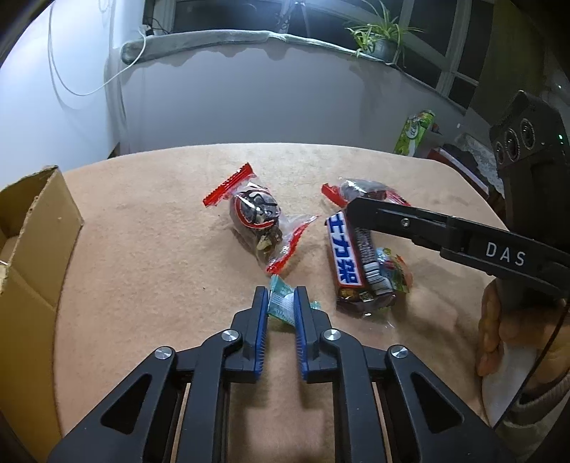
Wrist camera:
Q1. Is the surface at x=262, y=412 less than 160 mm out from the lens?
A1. Yes.

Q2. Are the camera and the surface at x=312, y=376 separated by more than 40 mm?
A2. Yes.

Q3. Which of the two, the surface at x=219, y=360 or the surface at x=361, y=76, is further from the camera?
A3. The surface at x=361, y=76 is further.

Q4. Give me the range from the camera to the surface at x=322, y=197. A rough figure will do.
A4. Looks like 216 mm.

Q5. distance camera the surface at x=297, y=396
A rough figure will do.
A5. Around 96 mm.

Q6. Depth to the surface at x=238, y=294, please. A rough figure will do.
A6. Its depth is about 134 mm.

